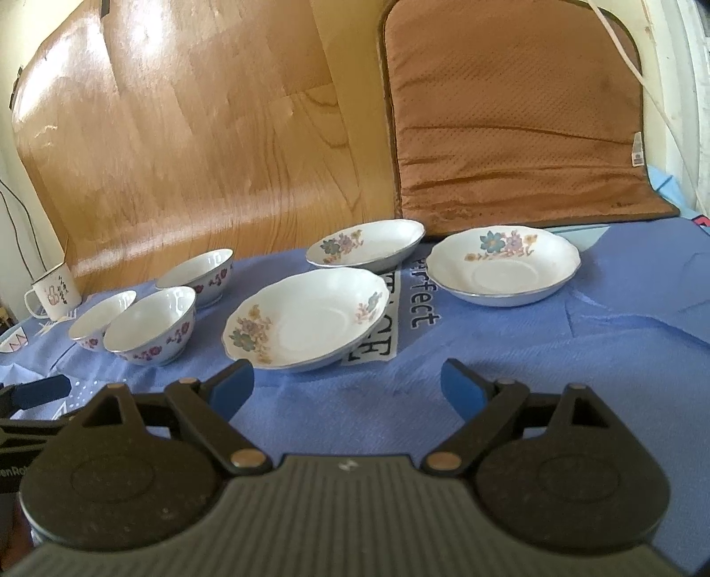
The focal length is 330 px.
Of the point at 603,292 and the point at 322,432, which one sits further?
the point at 603,292

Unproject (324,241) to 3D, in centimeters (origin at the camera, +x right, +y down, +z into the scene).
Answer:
(-2.1, -4.6, 34.1)

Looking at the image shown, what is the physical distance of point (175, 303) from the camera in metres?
0.26

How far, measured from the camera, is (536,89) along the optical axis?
285 mm

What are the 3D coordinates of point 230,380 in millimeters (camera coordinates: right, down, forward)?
(-40, 33, 108)

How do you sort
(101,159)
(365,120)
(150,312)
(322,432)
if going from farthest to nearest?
(101,159) → (365,120) → (150,312) → (322,432)

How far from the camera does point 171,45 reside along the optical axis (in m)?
0.32

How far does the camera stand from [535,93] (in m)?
0.29

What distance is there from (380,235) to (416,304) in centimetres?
13.6

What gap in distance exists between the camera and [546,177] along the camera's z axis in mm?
329

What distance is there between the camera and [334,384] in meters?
0.17

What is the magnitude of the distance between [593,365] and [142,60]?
592 mm

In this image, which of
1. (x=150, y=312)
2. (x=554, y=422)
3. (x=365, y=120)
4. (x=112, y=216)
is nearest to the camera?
(x=554, y=422)

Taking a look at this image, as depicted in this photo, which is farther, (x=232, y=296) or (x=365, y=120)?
(x=365, y=120)

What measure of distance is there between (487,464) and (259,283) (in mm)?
295

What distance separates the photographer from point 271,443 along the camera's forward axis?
149mm

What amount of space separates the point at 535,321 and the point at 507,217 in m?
0.17

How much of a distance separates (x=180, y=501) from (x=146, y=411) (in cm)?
4.7

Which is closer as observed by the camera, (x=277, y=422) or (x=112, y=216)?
(x=277, y=422)

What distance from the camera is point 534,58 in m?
0.27

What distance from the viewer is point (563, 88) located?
27.5 cm

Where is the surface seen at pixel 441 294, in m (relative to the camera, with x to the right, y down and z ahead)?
(0.069, 0.006, 0.227)

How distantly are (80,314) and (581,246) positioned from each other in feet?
2.16
